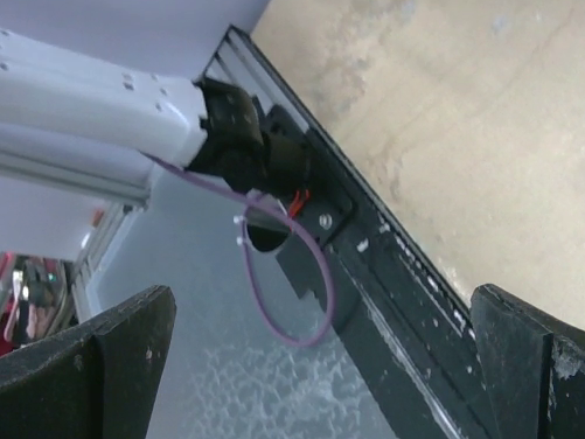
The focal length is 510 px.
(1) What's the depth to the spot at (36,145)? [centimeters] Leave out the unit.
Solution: 73.5
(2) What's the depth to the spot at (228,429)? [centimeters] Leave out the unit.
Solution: 57.5
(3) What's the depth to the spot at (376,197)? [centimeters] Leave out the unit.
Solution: 49.2
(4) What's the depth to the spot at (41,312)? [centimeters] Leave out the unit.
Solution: 118.0
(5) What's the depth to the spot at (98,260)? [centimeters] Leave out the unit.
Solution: 94.2
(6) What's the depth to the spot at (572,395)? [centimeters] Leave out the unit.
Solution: 8.5
